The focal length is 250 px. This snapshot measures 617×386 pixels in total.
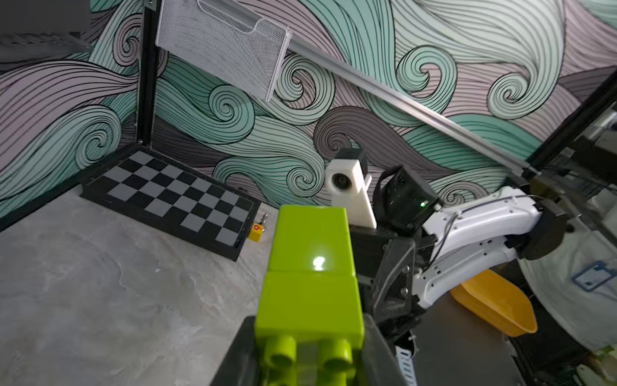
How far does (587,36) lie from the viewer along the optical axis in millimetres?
531

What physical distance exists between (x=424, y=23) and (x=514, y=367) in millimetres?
875

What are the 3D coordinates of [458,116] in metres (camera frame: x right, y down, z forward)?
(0.390, -0.187, 0.651)

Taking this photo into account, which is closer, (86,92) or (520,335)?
(86,92)

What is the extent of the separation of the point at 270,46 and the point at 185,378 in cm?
58.7

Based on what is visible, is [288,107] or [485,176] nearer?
[288,107]

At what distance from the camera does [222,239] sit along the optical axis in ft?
1.833

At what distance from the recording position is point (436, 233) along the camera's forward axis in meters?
0.371

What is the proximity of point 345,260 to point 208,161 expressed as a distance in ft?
2.549

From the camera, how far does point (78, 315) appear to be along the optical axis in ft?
1.282

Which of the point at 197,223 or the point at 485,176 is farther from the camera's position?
the point at 485,176

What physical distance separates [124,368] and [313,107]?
62.5 cm

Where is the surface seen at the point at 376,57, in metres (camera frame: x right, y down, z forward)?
(0.164, -0.309, 0.603)

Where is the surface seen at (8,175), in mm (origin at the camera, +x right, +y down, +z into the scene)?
(-538, -31, 440)

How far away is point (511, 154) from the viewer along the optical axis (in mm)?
667

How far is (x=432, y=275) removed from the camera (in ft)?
1.613

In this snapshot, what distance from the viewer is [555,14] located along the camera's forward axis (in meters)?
0.521

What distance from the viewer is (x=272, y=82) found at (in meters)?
0.563

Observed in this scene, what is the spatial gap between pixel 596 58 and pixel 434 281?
1.916 ft

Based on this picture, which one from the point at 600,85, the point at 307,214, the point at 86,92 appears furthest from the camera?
the point at 600,85

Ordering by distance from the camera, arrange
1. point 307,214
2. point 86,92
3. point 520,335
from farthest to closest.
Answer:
point 520,335
point 86,92
point 307,214

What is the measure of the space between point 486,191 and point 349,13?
0.604 meters

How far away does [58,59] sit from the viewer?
441 millimetres
